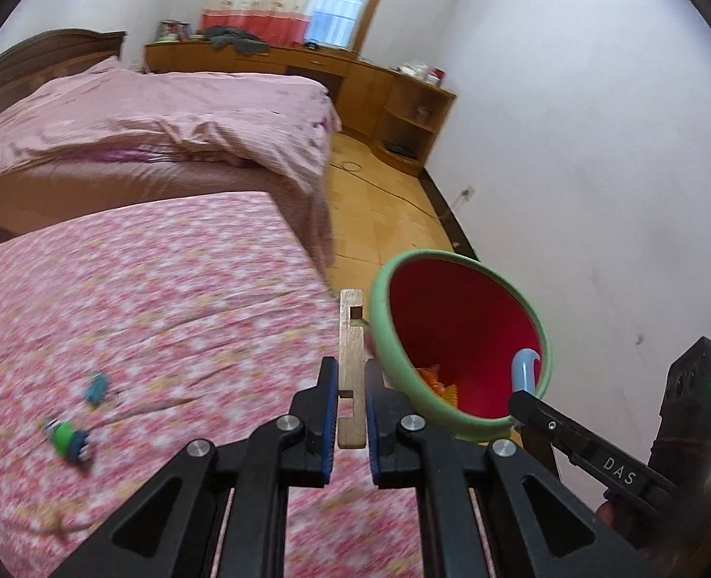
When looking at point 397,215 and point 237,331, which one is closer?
point 237,331

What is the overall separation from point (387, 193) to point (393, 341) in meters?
1.83

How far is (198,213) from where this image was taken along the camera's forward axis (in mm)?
332

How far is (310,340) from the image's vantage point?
0.830 ft

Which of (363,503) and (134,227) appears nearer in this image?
(363,503)

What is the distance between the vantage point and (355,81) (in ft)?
7.58

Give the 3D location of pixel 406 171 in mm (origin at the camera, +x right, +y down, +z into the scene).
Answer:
(434, -997, 2351)

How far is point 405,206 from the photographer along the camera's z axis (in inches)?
74.18

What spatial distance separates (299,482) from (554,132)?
1.41 meters

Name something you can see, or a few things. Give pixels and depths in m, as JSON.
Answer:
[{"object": "flowered pink bed", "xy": [166, 285], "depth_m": 0.244}, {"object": "notched wooden strip", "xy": [350, 357], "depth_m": 0.116}]

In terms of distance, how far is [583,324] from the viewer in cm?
74.4

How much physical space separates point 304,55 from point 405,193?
1788 millimetres

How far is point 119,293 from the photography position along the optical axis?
0.713 ft

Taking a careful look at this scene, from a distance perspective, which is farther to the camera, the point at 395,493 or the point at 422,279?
the point at 422,279

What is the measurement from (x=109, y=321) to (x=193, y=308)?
86mm

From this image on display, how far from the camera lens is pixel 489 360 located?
1.391ft

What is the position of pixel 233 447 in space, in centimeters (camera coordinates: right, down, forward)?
(-3.3, 4.2, 6.5)

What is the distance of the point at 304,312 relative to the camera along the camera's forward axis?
272 millimetres
